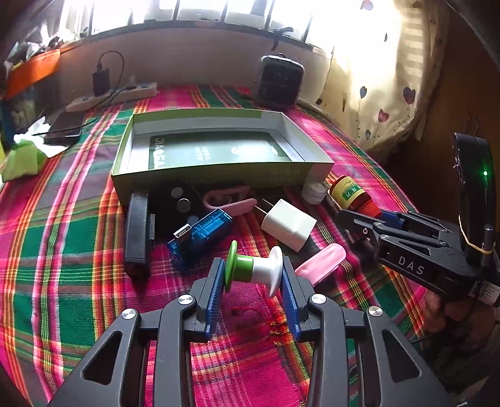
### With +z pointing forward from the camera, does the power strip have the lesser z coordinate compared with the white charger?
No

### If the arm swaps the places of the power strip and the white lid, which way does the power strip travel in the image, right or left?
Right

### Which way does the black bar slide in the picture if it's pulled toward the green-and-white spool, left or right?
Right

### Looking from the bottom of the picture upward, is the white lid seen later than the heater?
No

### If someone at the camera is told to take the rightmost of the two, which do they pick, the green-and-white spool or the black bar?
The green-and-white spool

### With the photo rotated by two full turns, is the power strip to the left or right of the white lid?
Left

